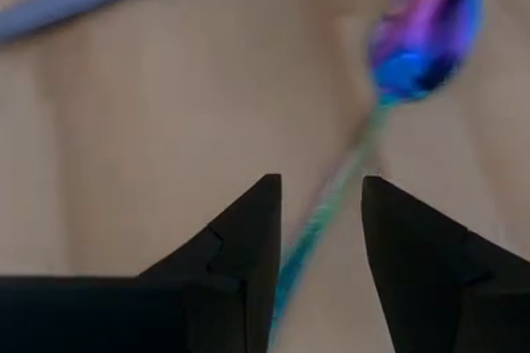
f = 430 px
1. In the camera image, does the iridescent purple-blue spoon at <424, 36> fail to be on the gripper's left? Return JSON.
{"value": "yes"}
2. Dragging the iridescent purple-blue spoon at <424, 36> to the right in the image: away from the centre or toward the centre? Return JSON.
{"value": "away from the centre"}
